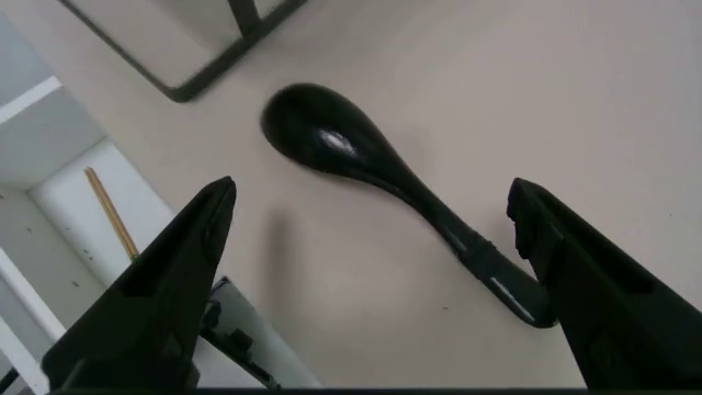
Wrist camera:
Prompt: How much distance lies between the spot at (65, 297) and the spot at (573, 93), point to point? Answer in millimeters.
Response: Approximately 576mm.

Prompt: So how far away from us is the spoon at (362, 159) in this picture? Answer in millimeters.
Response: Roughly 153mm from the viewpoint.

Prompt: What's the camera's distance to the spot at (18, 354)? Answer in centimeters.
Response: I'd say 36.9cm.

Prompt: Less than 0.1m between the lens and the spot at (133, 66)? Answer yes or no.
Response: No.

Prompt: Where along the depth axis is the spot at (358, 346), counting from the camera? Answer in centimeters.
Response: About 16.2cm.

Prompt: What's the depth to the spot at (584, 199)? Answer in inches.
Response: It's about 7.4in away.

